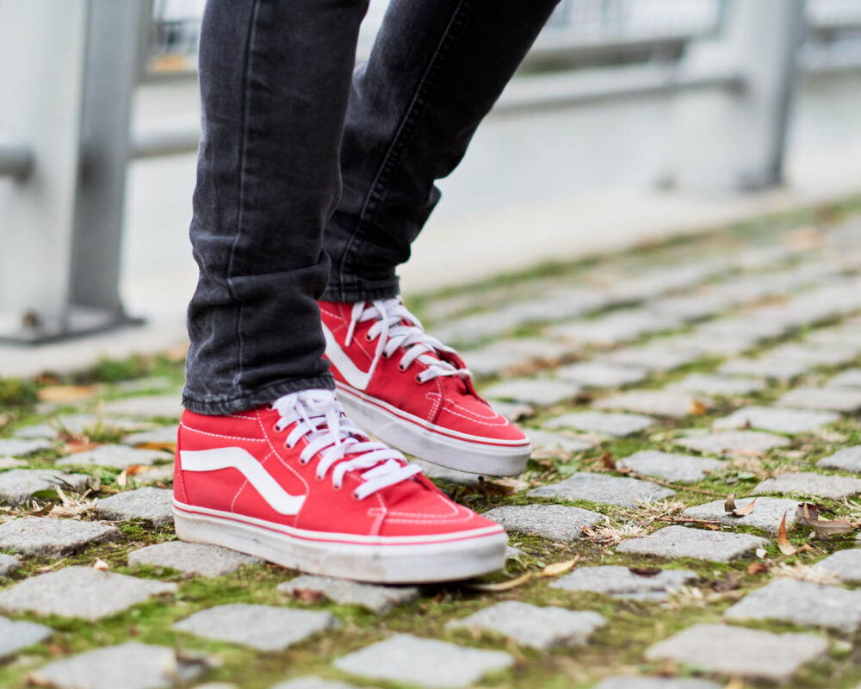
> Using depth, how far is the granite paving stone seen at 740,650 from the white rubber sole seen at 349,555? Roughly is fine.
approximately 0.3 meters
> Using depth, how far is the red high-top sneaker seen at 321,496 from the rolled jean cuff seen at 257,396? Roughly is fine.
approximately 0.1 meters
> The white rubber sole seen at 349,555 or the granite paving stone seen at 740,650: which one's larger?
the white rubber sole
> what depth is the white rubber sole seen at 349,555 at
Roughly is fine.
approximately 1.4 meters
> Checking: how far is the granite paving stone seen at 740,650 from my camera right now? Roughly is fine.
approximately 1.3 meters
